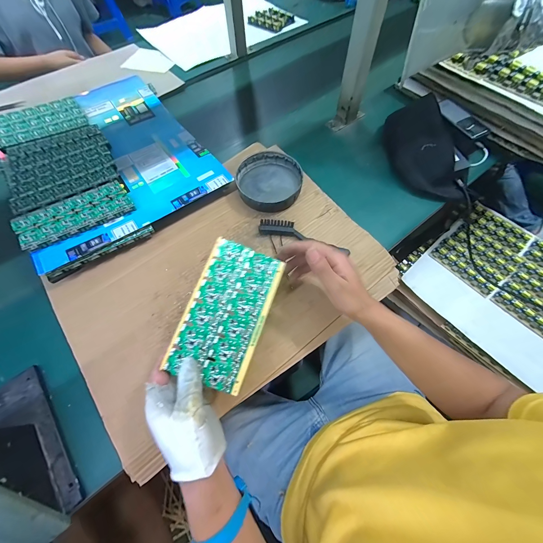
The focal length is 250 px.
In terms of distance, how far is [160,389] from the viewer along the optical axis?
281 mm

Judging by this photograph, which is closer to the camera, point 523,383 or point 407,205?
point 407,205

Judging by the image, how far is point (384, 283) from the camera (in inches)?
17.77

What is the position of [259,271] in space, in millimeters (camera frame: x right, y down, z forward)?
(-17, 0, 339)

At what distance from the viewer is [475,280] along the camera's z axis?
2.267ft

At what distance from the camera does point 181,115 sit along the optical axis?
0.683m

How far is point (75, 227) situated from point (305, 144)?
0.505 meters

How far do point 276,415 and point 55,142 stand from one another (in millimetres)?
757

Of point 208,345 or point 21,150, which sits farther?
point 21,150

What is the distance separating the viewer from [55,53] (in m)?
0.824

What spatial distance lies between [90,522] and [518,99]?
1.344 metres

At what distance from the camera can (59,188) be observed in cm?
47.1

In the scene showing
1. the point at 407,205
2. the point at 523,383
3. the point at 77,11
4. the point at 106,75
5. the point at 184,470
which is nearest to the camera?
the point at 184,470

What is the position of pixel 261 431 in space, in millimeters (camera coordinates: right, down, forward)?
(-20, 325, 510)

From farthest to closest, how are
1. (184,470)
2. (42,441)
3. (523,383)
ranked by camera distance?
(523,383) > (42,441) > (184,470)

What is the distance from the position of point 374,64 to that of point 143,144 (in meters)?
0.595

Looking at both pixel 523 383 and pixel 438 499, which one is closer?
pixel 438 499

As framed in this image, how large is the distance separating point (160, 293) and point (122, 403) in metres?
0.172

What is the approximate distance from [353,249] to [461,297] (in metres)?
0.454

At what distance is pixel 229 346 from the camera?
1.024 feet

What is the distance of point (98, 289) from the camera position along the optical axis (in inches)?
17.47

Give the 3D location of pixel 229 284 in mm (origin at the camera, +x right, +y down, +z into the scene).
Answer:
(-55, 17, 327)

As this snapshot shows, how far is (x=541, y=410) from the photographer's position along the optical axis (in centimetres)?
26.3
